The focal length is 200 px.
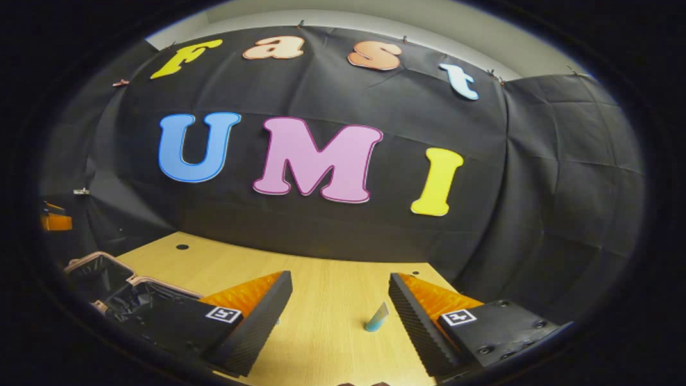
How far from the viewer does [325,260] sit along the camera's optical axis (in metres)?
0.70

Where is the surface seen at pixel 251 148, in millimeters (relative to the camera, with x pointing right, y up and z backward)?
(-294, 171, -561)

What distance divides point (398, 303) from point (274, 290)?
8.5 cm

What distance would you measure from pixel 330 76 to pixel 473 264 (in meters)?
1.14

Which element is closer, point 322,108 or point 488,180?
point 322,108

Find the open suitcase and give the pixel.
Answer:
[115,280]

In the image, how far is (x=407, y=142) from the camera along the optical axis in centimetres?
61.9

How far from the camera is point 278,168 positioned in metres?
0.59

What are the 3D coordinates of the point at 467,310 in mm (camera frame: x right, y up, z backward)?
(64, -65, -62)

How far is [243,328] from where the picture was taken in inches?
2.15

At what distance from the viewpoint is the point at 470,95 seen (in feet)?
1.97

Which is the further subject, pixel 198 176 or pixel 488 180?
pixel 488 180

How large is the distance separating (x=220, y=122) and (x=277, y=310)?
2.197 ft

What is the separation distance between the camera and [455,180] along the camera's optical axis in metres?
0.67

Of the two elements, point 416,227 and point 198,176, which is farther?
point 416,227

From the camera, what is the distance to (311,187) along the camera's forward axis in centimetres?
61.4

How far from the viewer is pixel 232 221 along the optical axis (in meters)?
0.61

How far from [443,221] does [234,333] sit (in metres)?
0.80

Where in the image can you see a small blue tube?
[376, 317]
